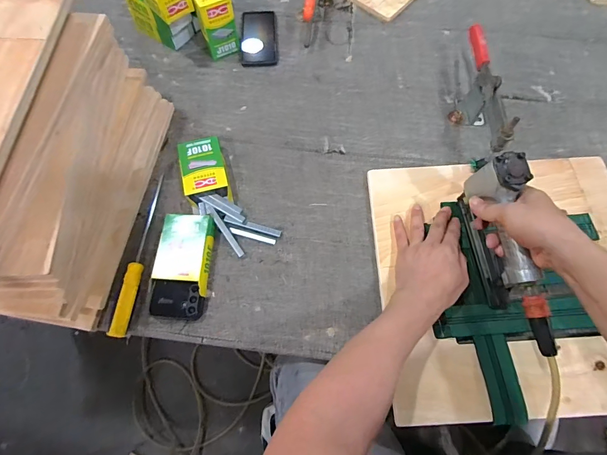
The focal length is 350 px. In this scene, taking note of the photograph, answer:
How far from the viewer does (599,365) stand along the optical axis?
1.587 feet

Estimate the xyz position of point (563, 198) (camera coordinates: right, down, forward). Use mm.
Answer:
(442, -50, 590)

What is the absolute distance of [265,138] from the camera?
66.6cm

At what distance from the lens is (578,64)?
730 millimetres

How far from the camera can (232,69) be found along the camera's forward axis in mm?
738

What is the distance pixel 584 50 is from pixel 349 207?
64.0 centimetres

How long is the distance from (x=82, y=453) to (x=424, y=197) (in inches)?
45.50

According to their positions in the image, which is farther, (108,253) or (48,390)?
(48,390)

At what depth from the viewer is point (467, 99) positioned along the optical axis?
2.253 ft

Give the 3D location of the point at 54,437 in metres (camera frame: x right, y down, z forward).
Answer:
(-0.709, 0.598, 0.987)

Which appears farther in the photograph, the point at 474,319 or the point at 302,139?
the point at 302,139

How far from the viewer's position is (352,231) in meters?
0.592

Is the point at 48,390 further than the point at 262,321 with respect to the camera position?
Yes

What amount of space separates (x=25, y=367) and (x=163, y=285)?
0.850 metres

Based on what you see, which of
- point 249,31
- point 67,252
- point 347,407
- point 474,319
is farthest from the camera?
point 249,31

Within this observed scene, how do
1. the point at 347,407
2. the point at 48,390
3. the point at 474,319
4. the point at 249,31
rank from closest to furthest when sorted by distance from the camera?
the point at 347,407
the point at 474,319
the point at 249,31
the point at 48,390

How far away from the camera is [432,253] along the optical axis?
1.658 feet

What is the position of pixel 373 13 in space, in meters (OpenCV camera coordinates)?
(0.159, -0.483, 0.782)

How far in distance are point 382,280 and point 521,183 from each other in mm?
234

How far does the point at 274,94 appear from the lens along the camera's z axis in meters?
0.712

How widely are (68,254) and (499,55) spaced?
0.869 meters

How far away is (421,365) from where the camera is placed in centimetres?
49.4

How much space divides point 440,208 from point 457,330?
0.199 metres
